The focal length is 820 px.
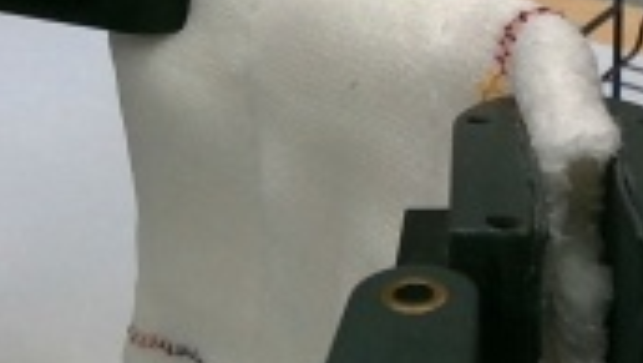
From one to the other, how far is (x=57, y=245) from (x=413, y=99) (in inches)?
11.39

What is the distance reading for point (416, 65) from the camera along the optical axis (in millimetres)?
121

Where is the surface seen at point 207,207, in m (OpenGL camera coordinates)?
(-0.023, -0.005, -0.178)

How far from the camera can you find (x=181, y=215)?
18.3 cm

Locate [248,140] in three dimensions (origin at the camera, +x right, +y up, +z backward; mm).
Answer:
(-14, 8, -166)

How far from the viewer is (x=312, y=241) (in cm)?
15.7

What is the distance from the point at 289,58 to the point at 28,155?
0.328 metres

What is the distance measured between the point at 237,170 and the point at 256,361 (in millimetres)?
41

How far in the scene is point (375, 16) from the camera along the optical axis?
13.3cm

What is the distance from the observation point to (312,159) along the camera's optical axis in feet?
0.489

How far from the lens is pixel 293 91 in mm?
151

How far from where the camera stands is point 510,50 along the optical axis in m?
0.105

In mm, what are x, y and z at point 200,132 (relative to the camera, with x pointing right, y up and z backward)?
(-24, 10, -174)

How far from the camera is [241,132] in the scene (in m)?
0.167

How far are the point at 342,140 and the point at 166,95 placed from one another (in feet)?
0.170

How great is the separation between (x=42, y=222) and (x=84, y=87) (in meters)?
0.129

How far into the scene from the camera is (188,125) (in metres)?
0.175

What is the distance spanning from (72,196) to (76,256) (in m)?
0.047
